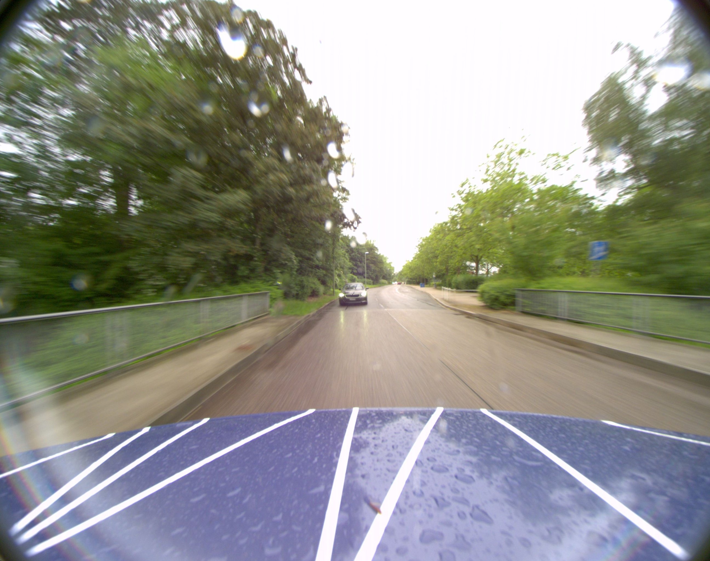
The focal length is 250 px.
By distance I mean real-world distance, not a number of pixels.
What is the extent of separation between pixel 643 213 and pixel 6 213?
102 feet

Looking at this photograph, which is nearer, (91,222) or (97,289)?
(97,289)

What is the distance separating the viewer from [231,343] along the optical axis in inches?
246

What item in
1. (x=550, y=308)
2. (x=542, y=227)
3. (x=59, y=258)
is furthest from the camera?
(x=59, y=258)

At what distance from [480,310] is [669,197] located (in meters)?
9.40

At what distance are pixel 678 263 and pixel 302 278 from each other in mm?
17341

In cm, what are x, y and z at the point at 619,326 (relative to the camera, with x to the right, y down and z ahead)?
(800, 130, 759)

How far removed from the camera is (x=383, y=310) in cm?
1580

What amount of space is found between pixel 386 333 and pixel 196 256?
21.9 ft

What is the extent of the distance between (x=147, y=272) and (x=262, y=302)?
4722 mm

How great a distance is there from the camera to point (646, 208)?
12.8m

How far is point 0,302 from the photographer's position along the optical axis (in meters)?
8.02

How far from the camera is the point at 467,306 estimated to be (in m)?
16.5

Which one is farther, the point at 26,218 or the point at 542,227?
the point at 26,218

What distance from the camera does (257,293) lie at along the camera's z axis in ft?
34.2

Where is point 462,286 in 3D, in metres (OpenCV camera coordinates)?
(13.65, 0.42, 32.07)

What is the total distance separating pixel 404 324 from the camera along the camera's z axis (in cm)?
1038

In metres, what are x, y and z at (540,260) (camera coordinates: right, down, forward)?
(7.41, -0.93, 10.06)

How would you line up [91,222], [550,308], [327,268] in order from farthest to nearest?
[327,268], [91,222], [550,308]

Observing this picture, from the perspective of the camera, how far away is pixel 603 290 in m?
8.62

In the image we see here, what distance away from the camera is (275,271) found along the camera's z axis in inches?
499

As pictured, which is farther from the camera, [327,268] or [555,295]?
[327,268]

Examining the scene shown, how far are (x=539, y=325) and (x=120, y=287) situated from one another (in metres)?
19.2
